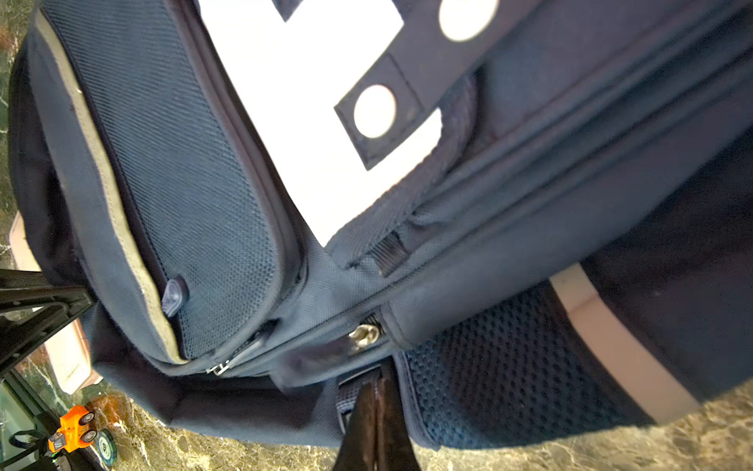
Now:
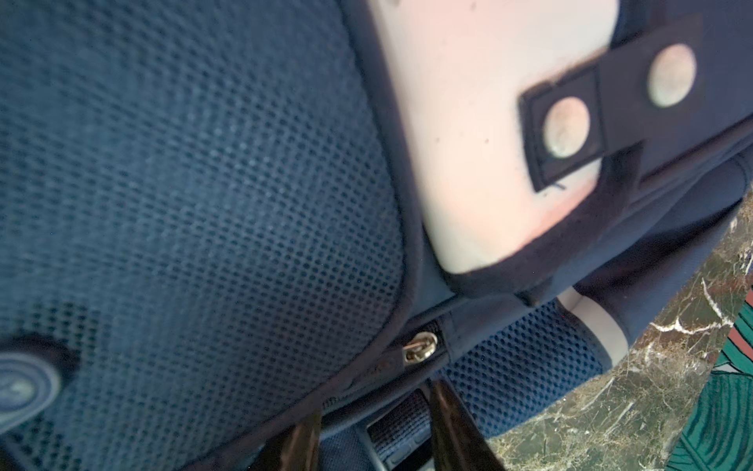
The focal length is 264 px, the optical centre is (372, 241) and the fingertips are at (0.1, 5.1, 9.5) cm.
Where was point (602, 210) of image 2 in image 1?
[429, 173]
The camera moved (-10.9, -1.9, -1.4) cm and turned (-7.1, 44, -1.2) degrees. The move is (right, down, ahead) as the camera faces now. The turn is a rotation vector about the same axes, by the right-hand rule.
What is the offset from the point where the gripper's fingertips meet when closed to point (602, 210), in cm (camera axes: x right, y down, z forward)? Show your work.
In image 1: (429, 173)
Lens distortion: small
Without the rotation = (429, 173) rotated by (7.1, -44, 1.2) degrees = (208, 121)
Shift in x = 208 − 602 = -394 px
Pixels from centre = 208 − 372 = -164 px
Depth = (focal length × move right − pixels from centre × move ahead) ÷ shift = (264 × (-10.9) − (-164) × (-1.4)) ÷ (-394) = (-2877.6 − 229.6) ÷ (-394) = -3107.2 ÷ (-394) = 7.9 cm
Right of the camera = (x − centre x) × depth ÷ focal length = (602 − 372) × 7.9 ÷ 264 = 6.9 cm
Down from the camera = (y − centre y) × depth ÷ focal length = (210 − 241) × 7.9 ÷ 264 = -0.9 cm
From the fingertips = (right, down, depth) − fingertips = (6.9, -0.9, 7.9) − (0.1, 5.1, 9.5) = (6.8, -6.0, -1.6) cm
Is that point where the fingertips would close? no
